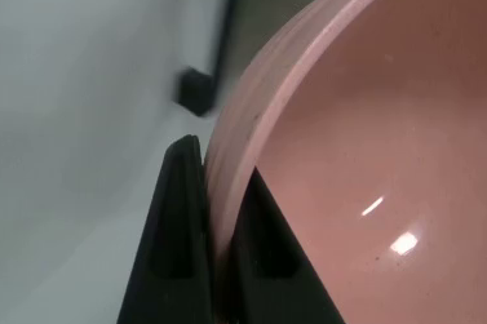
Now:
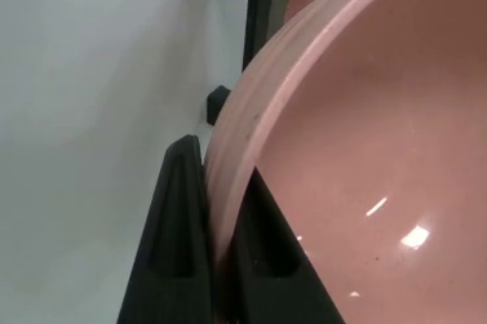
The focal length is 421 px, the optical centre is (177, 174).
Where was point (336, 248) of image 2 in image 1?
hidden
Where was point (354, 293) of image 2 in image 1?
hidden
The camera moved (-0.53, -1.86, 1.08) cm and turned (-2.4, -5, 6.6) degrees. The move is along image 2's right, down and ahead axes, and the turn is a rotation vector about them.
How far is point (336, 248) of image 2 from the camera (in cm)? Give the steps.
Same point in image 1: hidden, so can't triangulate
Depth ≈ 15.6 cm
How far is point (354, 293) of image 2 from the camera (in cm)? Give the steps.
Same point in image 1: hidden, so can't triangulate
Depth ≈ 15.7 cm
